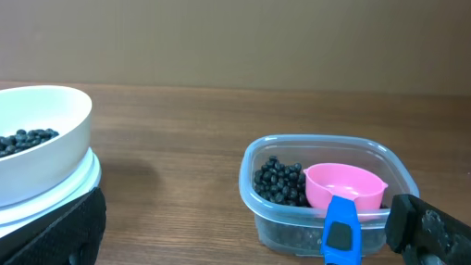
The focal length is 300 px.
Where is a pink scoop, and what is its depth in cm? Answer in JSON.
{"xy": [343, 181], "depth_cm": 32.0}
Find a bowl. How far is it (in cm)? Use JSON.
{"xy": [2, 181], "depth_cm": 25.3}
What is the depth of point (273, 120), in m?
0.519
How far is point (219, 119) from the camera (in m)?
0.522
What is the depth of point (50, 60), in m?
0.630
